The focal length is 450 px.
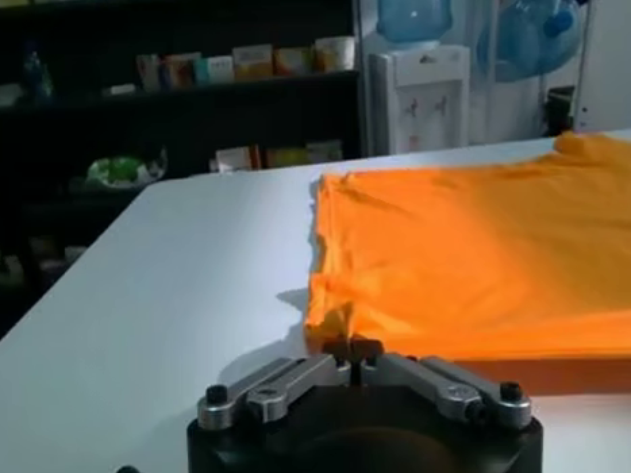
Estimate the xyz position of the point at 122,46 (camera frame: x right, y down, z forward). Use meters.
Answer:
(-0.764, -0.750, 1.772)

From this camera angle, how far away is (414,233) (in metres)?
0.425

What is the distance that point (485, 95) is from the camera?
6.244 ft

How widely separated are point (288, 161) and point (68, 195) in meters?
0.911

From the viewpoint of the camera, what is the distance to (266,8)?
1728mm

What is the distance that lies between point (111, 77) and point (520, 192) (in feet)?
5.915

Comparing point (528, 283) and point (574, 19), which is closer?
point (528, 283)

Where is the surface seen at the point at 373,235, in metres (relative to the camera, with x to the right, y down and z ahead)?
(0.056, -0.001, 0.429)

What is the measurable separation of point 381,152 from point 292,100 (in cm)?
44.2

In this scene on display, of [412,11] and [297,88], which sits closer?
[412,11]

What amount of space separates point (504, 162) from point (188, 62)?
4.960 ft

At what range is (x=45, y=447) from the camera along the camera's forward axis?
0.248m

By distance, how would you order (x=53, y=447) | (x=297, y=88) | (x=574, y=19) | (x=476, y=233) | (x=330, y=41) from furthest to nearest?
(x=297, y=88), (x=330, y=41), (x=574, y=19), (x=476, y=233), (x=53, y=447)

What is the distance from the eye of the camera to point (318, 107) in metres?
1.876

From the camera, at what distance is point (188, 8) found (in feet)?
5.632

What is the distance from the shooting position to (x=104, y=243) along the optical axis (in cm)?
50.3

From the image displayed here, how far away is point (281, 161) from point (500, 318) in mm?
1671

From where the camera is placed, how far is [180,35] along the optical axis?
1760 millimetres

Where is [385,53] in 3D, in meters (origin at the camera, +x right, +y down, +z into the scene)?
(0.246, -0.636, 1.539)

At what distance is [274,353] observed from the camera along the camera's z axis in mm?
299

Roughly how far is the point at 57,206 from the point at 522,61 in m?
1.809

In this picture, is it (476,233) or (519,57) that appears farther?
(519,57)

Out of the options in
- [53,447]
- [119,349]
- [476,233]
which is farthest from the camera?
[476,233]
